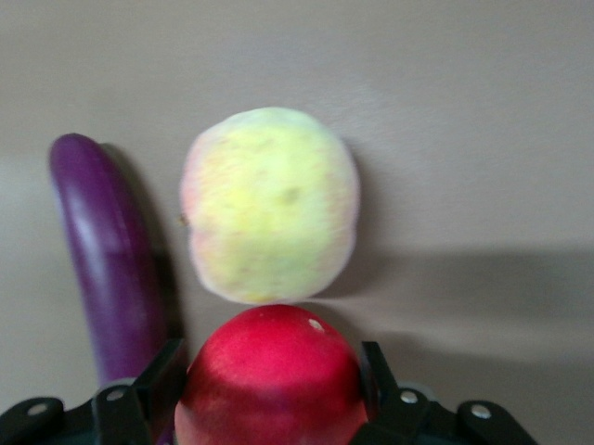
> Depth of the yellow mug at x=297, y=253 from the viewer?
not in this picture
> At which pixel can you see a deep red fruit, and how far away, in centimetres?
x=271, y=375, 12.7 centimeters
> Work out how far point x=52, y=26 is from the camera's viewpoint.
23.1 centimeters
